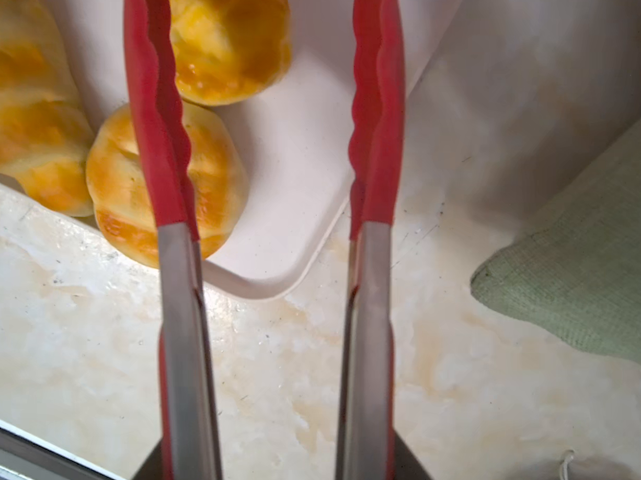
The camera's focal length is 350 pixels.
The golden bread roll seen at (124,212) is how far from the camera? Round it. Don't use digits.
sixteen centimetres
